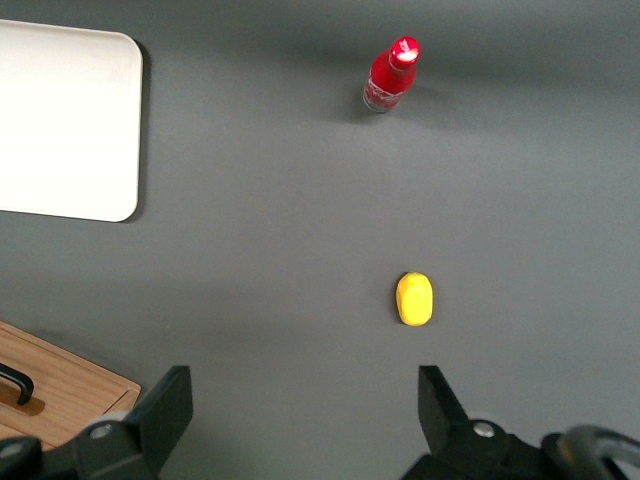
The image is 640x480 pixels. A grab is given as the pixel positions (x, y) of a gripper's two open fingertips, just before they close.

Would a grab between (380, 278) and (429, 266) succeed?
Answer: No

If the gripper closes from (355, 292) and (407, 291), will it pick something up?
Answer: No

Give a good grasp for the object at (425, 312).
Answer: [[388, 297], [434, 294]]

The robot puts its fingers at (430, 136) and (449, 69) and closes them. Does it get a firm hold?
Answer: No

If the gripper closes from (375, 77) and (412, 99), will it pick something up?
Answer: No

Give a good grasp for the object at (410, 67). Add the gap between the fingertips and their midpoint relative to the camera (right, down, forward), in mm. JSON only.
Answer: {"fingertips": [[376, 53], [419, 81]], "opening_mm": 53, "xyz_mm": [76, -181, 401]}

